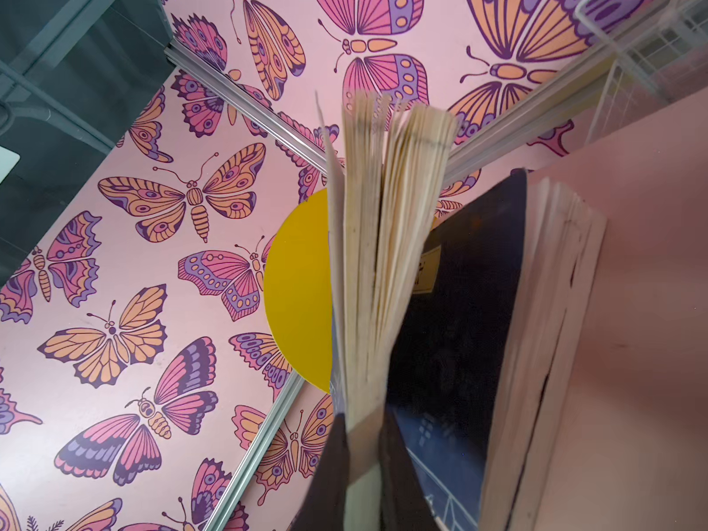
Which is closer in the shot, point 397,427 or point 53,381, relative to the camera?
point 397,427

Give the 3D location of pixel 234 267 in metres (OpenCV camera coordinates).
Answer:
(-0.257, 0.004, 0.652)

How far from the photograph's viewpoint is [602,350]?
0.348 feet

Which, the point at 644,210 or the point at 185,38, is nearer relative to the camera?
the point at 644,210

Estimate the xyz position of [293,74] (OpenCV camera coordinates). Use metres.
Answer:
(-0.101, -0.301, 0.498)

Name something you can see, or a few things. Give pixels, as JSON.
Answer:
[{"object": "navy book", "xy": [463, 336]}]

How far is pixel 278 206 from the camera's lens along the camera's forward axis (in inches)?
26.59

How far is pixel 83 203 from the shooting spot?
0.598 meters

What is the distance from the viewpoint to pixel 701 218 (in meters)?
0.098

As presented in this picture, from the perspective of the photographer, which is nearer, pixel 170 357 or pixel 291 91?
pixel 291 91

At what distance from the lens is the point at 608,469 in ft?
0.293

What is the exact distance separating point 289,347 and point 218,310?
43.4cm

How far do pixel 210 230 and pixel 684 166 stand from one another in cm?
68.7

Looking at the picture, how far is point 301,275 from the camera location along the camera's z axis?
0.920 ft

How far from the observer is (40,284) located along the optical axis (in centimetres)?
58.0

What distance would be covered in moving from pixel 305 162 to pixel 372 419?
0.672 m

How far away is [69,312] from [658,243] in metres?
0.817

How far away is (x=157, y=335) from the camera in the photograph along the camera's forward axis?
617 millimetres
